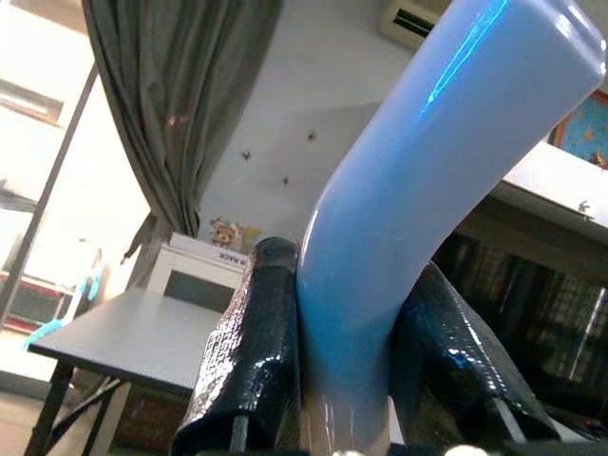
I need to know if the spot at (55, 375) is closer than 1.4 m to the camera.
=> yes
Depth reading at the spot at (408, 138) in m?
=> 0.058
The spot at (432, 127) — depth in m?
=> 0.057
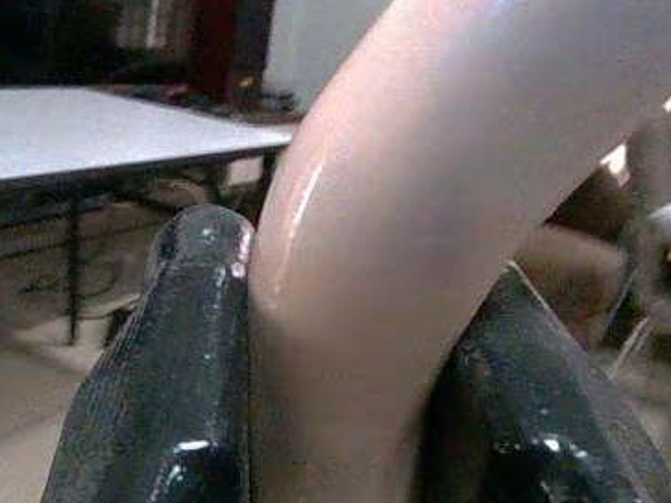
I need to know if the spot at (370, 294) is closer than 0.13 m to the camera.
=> yes
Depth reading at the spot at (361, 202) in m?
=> 0.064
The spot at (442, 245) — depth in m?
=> 0.064
